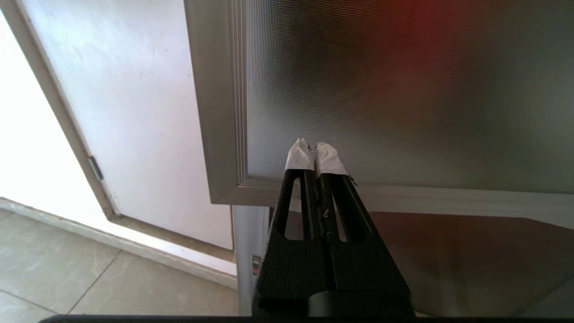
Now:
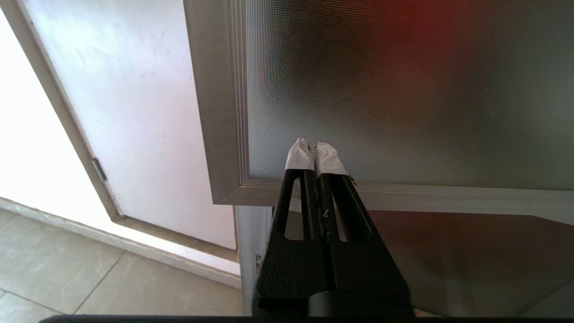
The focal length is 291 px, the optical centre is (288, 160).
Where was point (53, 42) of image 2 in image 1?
[51, 39]
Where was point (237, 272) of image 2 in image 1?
[234, 273]
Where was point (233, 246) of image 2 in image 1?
[230, 247]
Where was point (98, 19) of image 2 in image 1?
[97, 17]
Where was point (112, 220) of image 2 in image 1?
[108, 219]
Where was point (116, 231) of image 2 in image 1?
[112, 230]
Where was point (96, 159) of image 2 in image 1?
[92, 158]
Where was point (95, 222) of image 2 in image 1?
[91, 221]
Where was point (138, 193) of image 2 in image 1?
[135, 192]
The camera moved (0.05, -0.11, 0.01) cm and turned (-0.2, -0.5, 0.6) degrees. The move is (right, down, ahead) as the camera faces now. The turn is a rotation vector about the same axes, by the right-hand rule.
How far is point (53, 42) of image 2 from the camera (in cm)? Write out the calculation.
In image 1: (51, 39)
Lens distortion: small
Corrected for the turn = (51, 39) rotated by (0.2, 0.5, -0.6) degrees = (54, 41)
Shift in x = 54 - 53 = 1 px, too small to triangulate
Depth by eye ≈ 71.1 cm
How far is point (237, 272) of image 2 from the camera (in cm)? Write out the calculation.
In image 1: (234, 273)
Lens distortion: small
Corrected for the turn = (234, 273) rotated by (0.2, 0.5, -0.6) degrees = (238, 272)
Shift in x = 238 - 237 = 1 px, too small to triangulate
Depth by eye ≈ 110.5 cm
